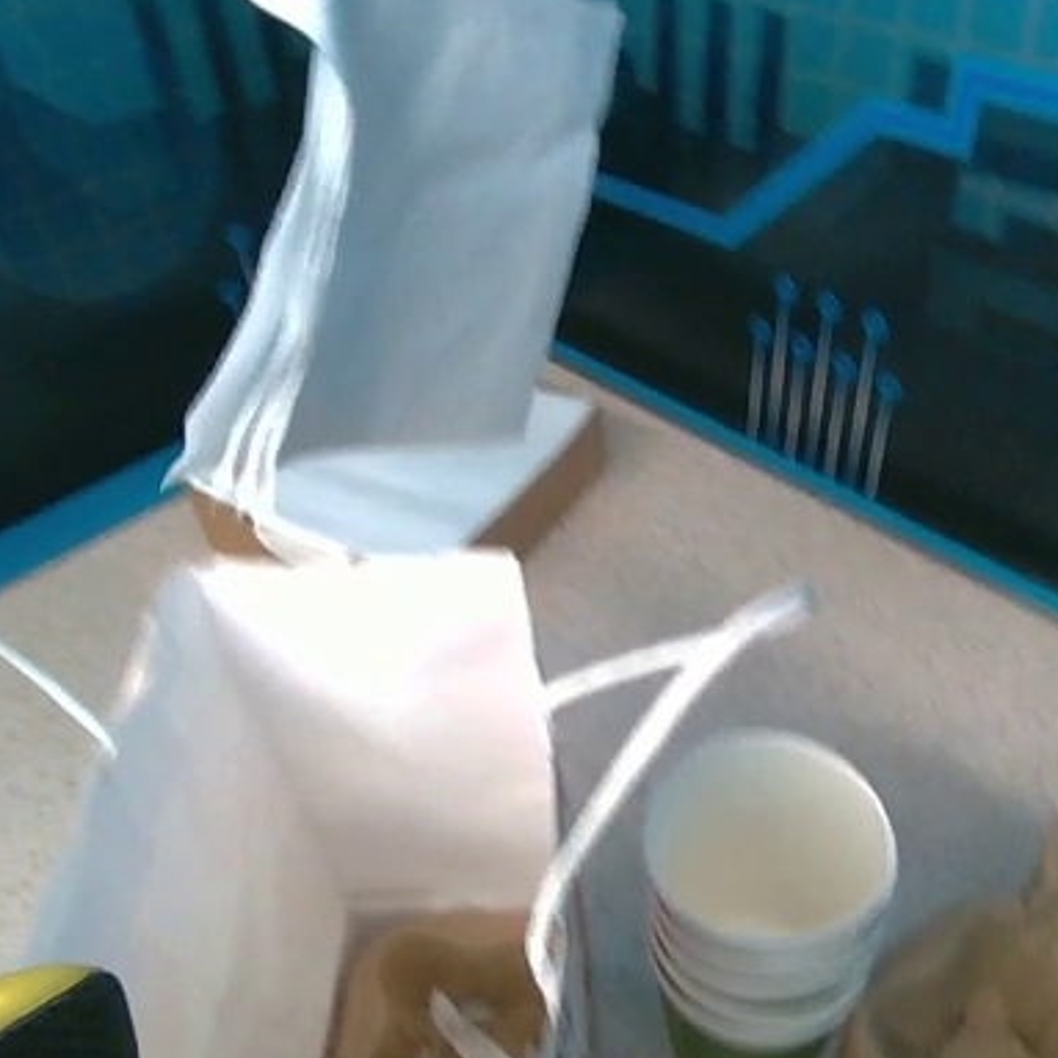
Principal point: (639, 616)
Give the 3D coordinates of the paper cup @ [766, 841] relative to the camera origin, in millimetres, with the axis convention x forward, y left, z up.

(396, -47, -82)

